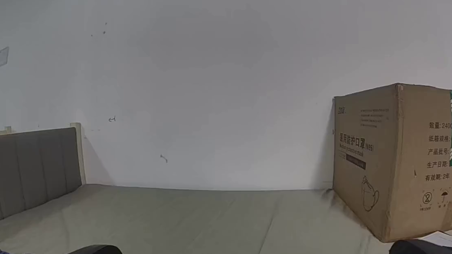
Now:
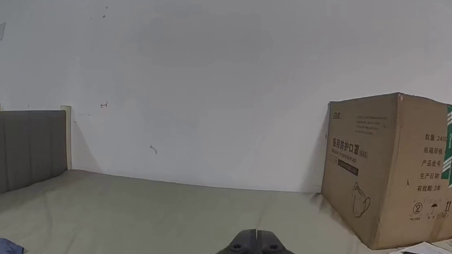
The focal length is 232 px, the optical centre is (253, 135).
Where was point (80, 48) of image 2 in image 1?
[83, 65]
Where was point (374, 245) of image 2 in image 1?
[386, 238]
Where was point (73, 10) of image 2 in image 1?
[73, 29]
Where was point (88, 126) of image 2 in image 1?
[98, 140]
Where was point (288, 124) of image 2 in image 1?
[294, 123]
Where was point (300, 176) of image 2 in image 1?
[309, 173]
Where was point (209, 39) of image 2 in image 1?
[208, 46]
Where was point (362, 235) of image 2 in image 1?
[374, 229]
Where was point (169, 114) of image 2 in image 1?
[176, 123]
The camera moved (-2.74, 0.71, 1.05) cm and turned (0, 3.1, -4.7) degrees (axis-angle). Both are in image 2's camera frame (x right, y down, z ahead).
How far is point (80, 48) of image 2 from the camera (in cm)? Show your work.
Same point in image 1: (83, 65)
Lens distortion: too large to triangulate
Depth by eye ≈ 109.6 cm
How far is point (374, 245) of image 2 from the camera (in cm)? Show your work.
Same point in image 1: (386, 238)
Lens distortion: too large to triangulate
Depth by eye ≈ 62.0 cm
